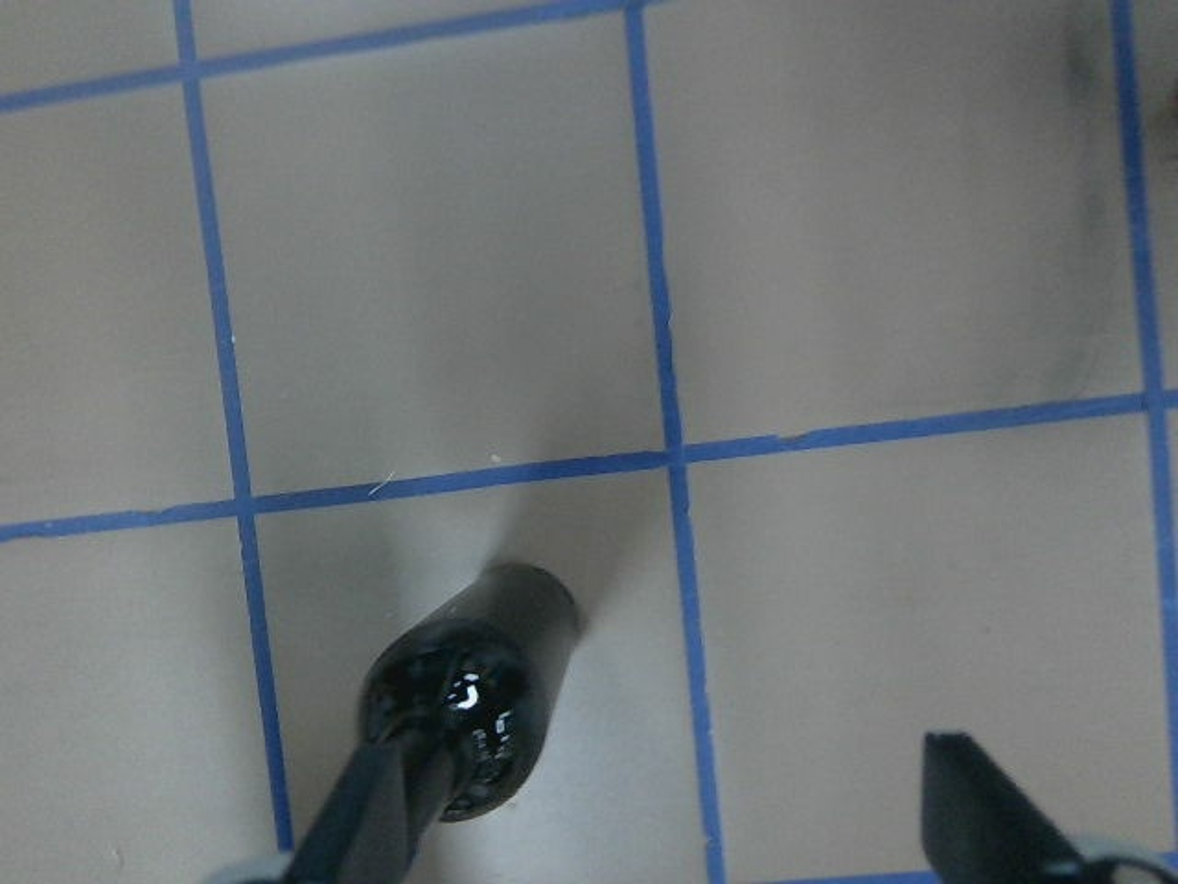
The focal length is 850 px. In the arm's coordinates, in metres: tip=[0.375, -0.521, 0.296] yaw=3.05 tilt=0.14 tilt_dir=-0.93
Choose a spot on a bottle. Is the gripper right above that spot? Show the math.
Bottle: at (470, 708)
Where the gripper would land: (671, 557)
Offset right in the image ≈ -0.069 m
Offset up in the image ≈ -0.030 m
Image right, in the arm's axes = (cos(yaw), sin(yaw)) = (cos(3.05), sin(3.05)) = (-0.996, 0.091)
Image up, in the arm's axes = (-sin(yaw), cos(yaw)) = (-0.091, -0.996)
Move = offset right × image right + offset up × image up = -0.069 × (-0.996, 0.091) + (-0.030) × (-0.091, -0.996) = (0.071, 0.024) m
New position = tip + move = (0.375, -0.521) + (0.071, 0.024) = (0.446, -0.497) m
Distance to move = √(0.071² + 0.024²) = 0.075 m
Lined up (within 0.02 m)? 0.075 ≥ 0.02, so no
